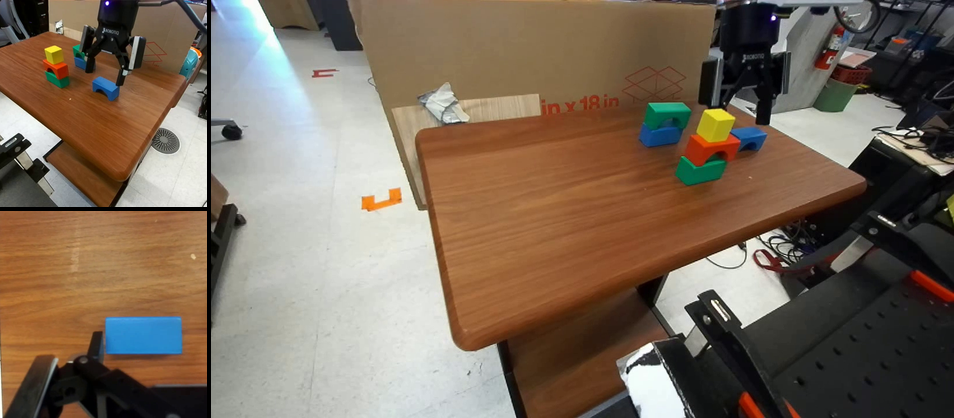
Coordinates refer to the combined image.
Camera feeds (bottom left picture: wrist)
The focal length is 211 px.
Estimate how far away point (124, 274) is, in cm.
19.6
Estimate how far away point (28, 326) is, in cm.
20.0
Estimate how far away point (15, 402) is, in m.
0.084
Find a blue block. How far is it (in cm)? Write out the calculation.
Position in the image: (144, 335)
Opposite edges: (143, 316), (143, 354)
Size in the image = 354 - 316 = 38 px
Physical size ≈ 3.0 cm
Depth = focal length * physical size / size in the image = 211 * 3.0 / 38 = 16.7 cm
